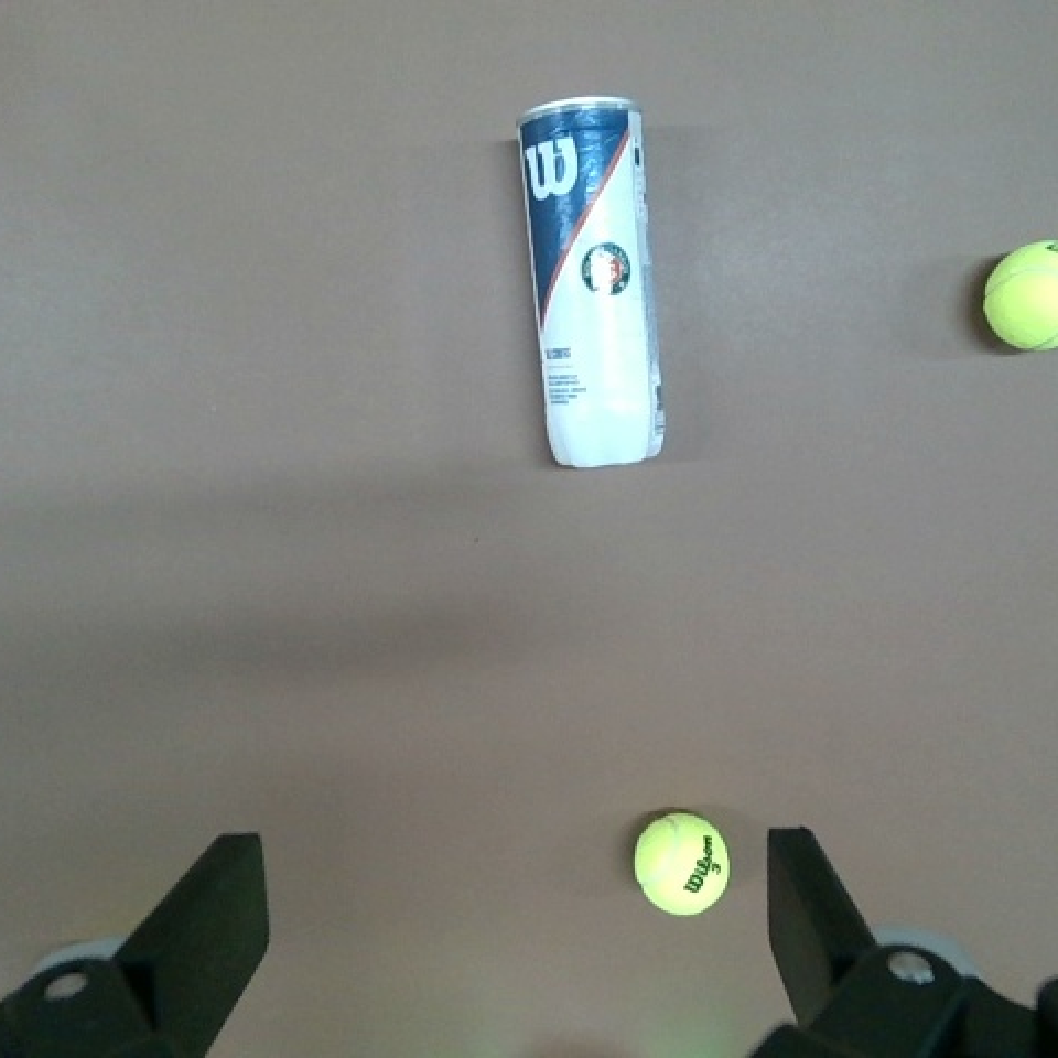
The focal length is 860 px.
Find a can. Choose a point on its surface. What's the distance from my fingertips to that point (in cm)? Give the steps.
Where the fingertips would meet: pixel (517, 843), depth: about 16.4 cm
Can: pixel (580, 144), depth: about 47.7 cm
Forward = object depth - fingertip depth = 47.7 - 16.4 = 31.3 cm
Right of the fingertips: about 1.5 cm
Down from the fingertips: about -27.8 cm
Straight-line distance = sqrt(forward^2 + right^2 + down^2) = sqrt(31.3^2 + 1.5^2 + (-27.8)^2) = 41.9 cm
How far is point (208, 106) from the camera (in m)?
0.537
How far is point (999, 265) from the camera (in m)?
0.537
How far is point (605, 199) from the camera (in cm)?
48.5
